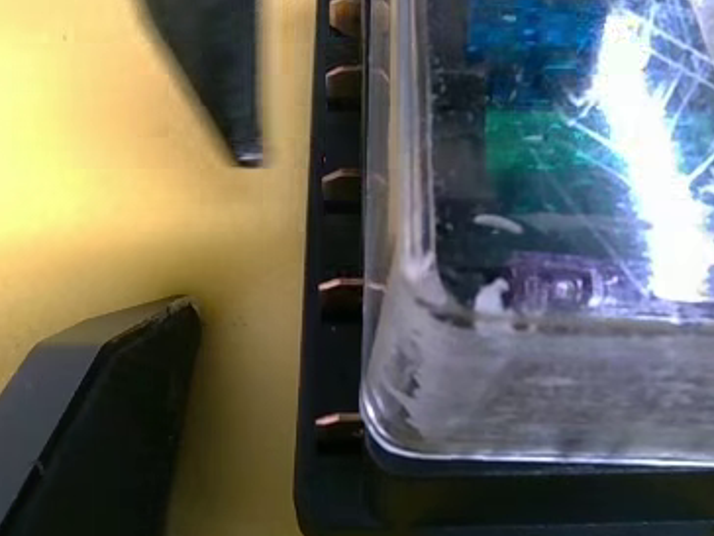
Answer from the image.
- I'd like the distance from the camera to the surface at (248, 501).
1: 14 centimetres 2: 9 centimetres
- 2: 9 centimetres
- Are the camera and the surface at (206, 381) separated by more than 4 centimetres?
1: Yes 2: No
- 1: Yes
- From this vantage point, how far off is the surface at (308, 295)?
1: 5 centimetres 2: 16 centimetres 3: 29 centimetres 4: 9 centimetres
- 4: 9 centimetres
